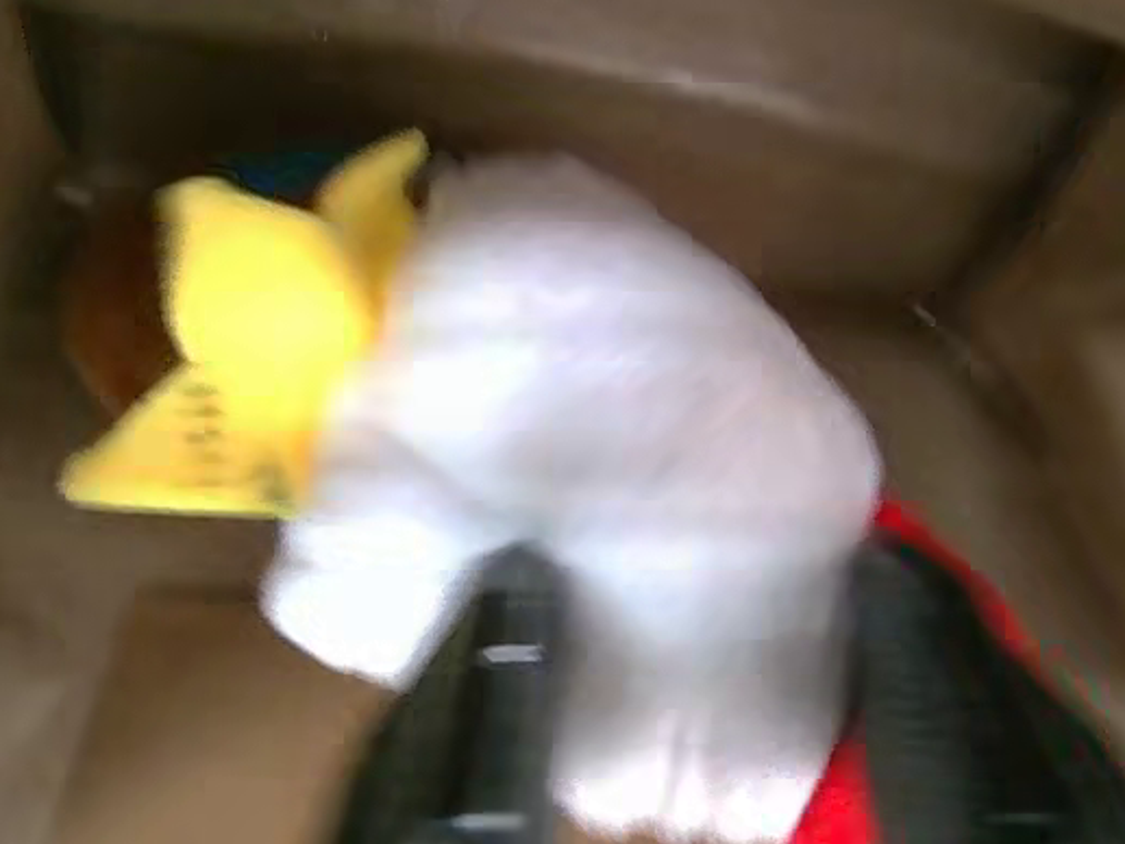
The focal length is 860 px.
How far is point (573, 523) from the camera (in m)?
0.09
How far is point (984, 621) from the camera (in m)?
0.08
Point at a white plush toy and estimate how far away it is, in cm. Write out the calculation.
Position in the image: (582, 390)
Endpoints: (345, 390), (838, 608)
Span in pixels = √((838 - 345)² + (608 - 390)²) = 539 px
Actual span ≈ 6.3 cm
Depth = focal length × actual span / span in pixels = 860 × 6.3 / 539 = 10.1 cm
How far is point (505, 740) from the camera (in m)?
0.07
